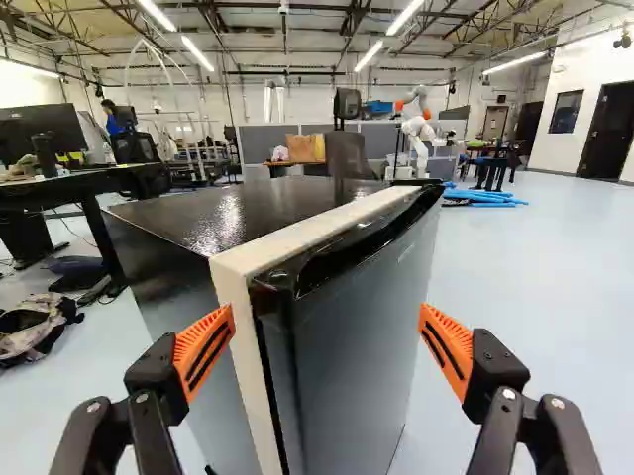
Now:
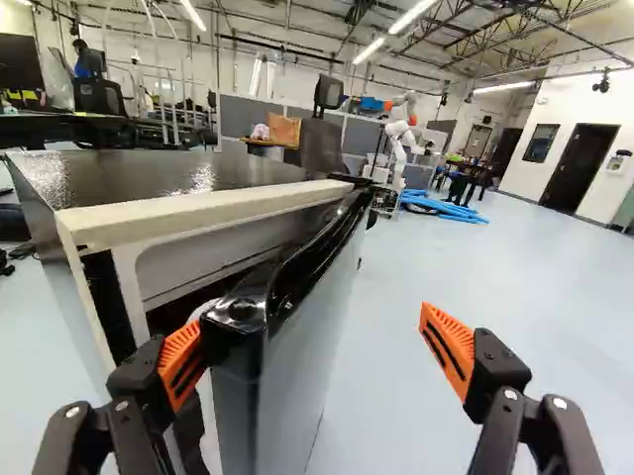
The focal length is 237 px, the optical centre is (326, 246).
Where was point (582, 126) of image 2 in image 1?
[609, 86]
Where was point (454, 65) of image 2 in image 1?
[457, 52]
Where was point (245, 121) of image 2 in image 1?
[264, 146]
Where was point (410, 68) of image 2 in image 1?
[412, 64]
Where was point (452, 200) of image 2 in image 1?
[482, 187]
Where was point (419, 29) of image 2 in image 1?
[415, 25]
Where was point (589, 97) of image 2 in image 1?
[611, 55]
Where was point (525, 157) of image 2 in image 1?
[551, 130]
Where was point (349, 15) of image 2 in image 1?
[343, 27]
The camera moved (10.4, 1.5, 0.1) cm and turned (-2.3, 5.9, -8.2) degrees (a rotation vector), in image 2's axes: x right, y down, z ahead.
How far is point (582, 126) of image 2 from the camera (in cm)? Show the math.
Same point in image 1: (609, 86)
Lens distortion: too large to triangulate
Estimated depth ≈ 522.5 cm
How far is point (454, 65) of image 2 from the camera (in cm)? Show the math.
Same point in image 1: (457, 52)
Lens distortion: small
Without the rotation = (457, 52) rotated by (2.3, -5.9, 8.2) degrees = (456, 66)
Shift in x = 456 − 454 = 2 px, too small to triangulate
Estimated depth ≈ 663.2 cm
